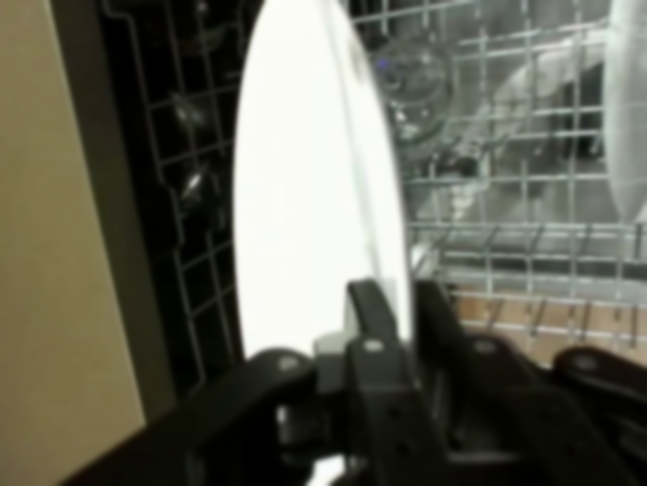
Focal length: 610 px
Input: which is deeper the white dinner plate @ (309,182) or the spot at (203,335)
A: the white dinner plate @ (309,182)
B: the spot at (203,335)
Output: B: the spot at (203,335)
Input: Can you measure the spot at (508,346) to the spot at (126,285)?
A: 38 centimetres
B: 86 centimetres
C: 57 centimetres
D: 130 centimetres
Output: A: 38 centimetres
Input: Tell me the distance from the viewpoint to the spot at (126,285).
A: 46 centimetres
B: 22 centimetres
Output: A: 46 centimetres
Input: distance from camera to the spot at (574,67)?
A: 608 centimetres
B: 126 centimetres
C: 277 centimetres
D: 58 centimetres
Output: D: 58 centimetres
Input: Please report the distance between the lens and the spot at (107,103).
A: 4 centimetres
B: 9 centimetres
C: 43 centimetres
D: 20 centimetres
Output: C: 43 centimetres
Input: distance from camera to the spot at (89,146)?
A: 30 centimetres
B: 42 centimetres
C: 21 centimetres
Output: B: 42 centimetres
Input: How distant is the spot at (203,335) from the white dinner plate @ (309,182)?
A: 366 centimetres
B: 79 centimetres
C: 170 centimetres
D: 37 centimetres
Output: D: 37 centimetres
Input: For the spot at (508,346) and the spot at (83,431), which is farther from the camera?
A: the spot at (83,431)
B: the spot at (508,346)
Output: A: the spot at (83,431)
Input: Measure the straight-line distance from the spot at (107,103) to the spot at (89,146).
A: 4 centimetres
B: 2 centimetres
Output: A: 4 centimetres
